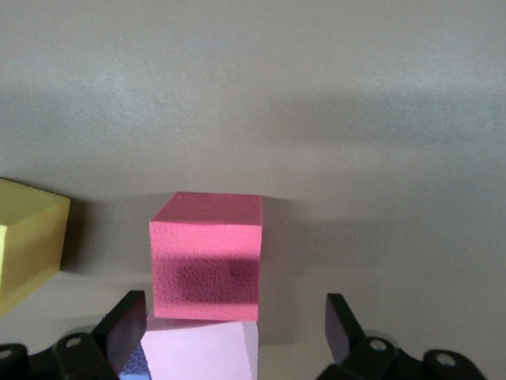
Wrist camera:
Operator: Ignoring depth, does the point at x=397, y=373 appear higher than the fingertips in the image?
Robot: No
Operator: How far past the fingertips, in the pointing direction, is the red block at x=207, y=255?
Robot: Around 0.7 cm
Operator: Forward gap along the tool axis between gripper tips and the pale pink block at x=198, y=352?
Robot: Around 1.8 cm
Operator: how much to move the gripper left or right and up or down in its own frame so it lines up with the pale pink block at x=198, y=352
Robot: Left by 2.5 cm, down by 3.6 cm
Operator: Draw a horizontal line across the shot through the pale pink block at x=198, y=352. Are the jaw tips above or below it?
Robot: Above
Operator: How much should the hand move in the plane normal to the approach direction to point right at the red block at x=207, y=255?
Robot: Left by 1.6 cm, up by 2.8 cm
